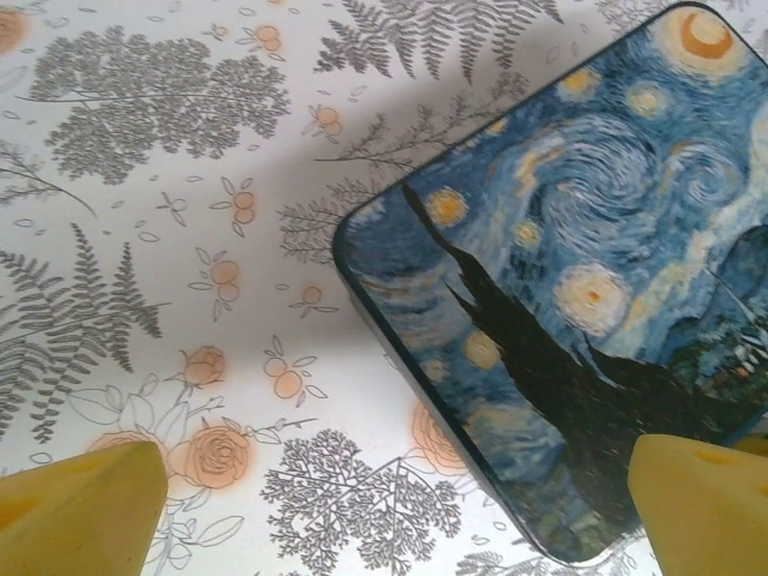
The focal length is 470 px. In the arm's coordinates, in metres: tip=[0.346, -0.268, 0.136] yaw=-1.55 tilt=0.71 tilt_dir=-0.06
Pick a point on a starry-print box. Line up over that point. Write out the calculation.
Starry-print box: at (561, 279)
Spot straight below the gripper: (377, 432)
Gap right in the image ≈ 0.057 m
Gap up in the image ≈ 0.050 m
Image right, in the arm's axes = (cos(yaw), sin(yaw)) = (cos(-1.55), sin(-1.55)) = (0.021, -1.000)
Image up, in the arm's axes = (-sin(yaw), cos(yaw)) = (1.000, 0.021)
Move = gap right × image right + gap up × image up = 0.057 × (0.021, -1.000) + 0.050 × (1.000, 0.021) = (0.051, -0.056) m
Goal = tip + move = (0.346, -0.268) + (0.051, -0.056) = (0.397, -0.324) m
Distance to move = √(0.051² + (-0.056)²) = 0.076 m
Lined up before moving (within 0.02 m)? 0.076 ≥ 0.02, so no
